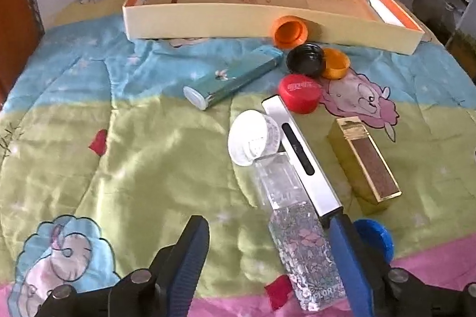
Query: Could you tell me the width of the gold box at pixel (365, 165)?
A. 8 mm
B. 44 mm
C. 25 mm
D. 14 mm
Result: C.
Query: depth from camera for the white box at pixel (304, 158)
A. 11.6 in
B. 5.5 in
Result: B.
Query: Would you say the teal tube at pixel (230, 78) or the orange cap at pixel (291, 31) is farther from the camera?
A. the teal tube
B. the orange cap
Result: B.
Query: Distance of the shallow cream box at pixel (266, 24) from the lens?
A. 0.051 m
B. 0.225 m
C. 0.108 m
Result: B.
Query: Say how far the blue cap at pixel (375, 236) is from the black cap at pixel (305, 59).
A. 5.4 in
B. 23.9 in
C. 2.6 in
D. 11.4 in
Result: A.
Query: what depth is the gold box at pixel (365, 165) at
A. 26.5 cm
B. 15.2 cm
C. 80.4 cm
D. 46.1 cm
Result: B.
